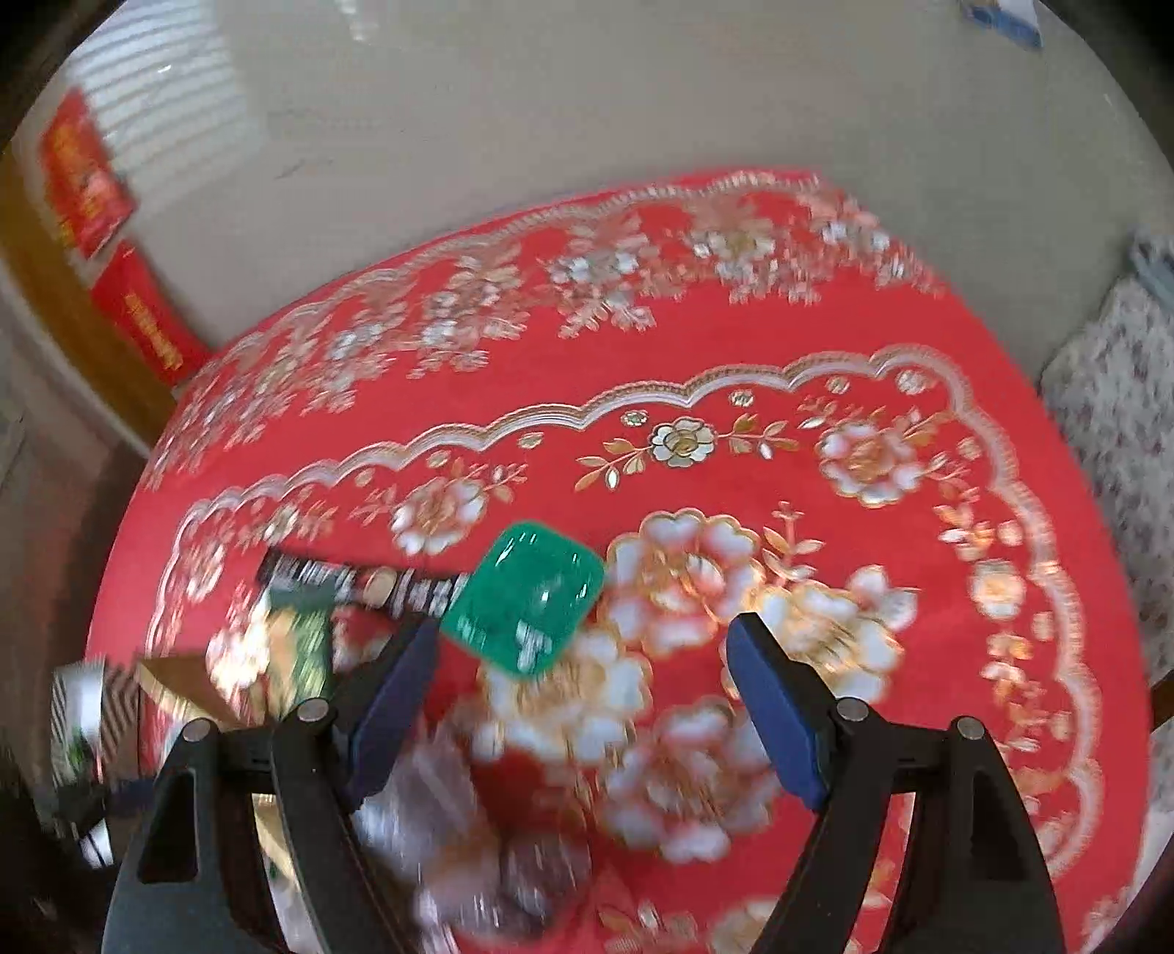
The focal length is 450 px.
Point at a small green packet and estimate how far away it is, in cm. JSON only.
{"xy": [536, 584], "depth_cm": 15.7}
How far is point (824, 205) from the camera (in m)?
0.294
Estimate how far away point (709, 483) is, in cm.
18.3
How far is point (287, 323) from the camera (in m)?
0.415
